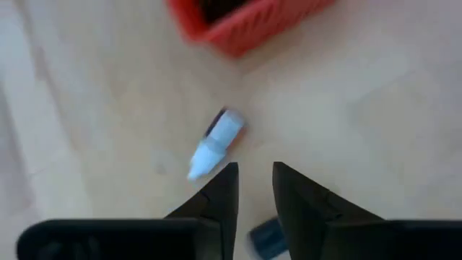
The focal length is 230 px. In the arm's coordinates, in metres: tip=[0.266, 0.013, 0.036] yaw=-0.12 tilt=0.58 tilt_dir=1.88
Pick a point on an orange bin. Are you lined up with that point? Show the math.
Orange bin: pixel (263, 17)
Spot straight below the gripper: (265, 171)
Gap right in the picture ≈ 0.006 m
Gap up in the picture ≈ 0.076 m
Picture right, in the arm's axes = (cos(yaw), sin(yaw)) = (cos(-0.12), sin(-0.12)) = (0.993, -0.120)
Picture up, in the arm's axes = (-sin(yaw), cos(yaw)) = (0.120, 0.993)
Move = gap right × picture right + gap up × picture up = 0.006 × (0.993, -0.120) + 0.076 × (0.120, 0.993) = (0.015, 0.075) m
Goal = tip + move = (0.266, 0.013) + (0.015, 0.075) = (0.281, 0.088) m
Length of the move = √(0.015² + 0.075²) = 0.076 m
Lined up (within 0.02 m)? 0.076 ≥ 0.02, so no
